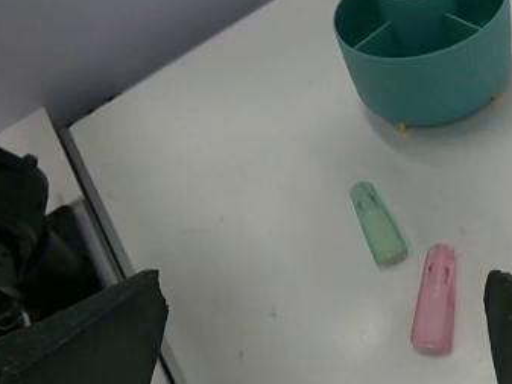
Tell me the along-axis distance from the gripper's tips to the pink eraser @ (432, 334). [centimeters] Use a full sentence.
The approach-axis offset between the TCP and the pink eraser @ (432, 334) is 11.7 cm.
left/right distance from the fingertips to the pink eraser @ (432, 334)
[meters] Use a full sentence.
The side offset from the fingertips to the pink eraser @ (432, 334) works out to 0.064 m right.
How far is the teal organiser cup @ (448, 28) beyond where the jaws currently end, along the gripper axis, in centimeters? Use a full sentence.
Along where the gripper points, the separation between its tips and the teal organiser cup @ (448, 28) is 34.6 cm.
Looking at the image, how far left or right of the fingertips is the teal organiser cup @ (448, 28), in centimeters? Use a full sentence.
The horizontal offset in the image from the tool tip to the teal organiser cup @ (448, 28) is 8.8 cm right.
